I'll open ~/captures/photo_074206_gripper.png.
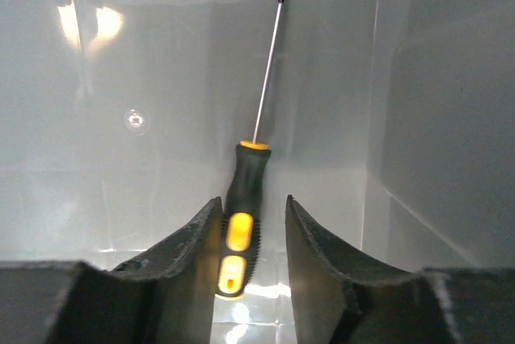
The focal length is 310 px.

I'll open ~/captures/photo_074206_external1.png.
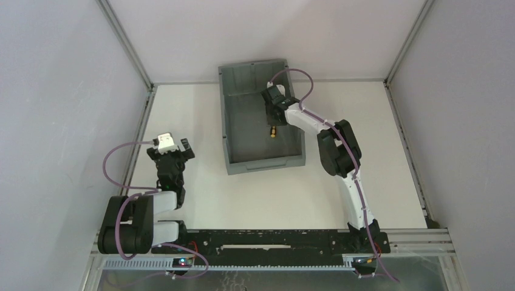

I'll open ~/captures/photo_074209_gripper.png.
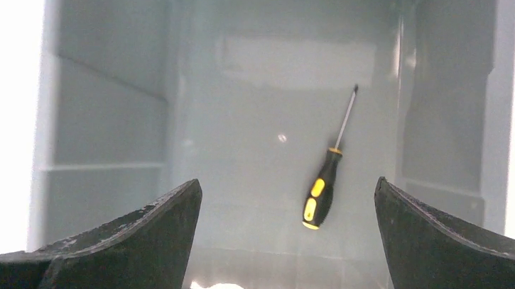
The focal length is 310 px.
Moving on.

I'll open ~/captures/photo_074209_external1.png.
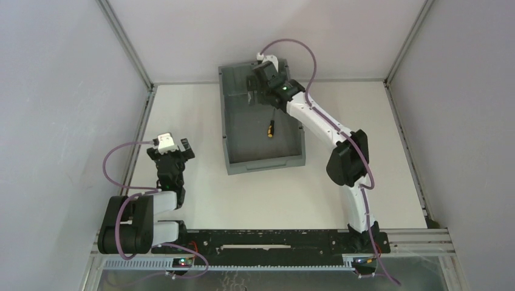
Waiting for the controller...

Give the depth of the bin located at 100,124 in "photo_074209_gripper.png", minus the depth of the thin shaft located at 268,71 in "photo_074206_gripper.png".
3.1 inches

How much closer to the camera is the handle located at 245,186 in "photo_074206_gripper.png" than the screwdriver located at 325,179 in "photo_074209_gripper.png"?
6.7 inches

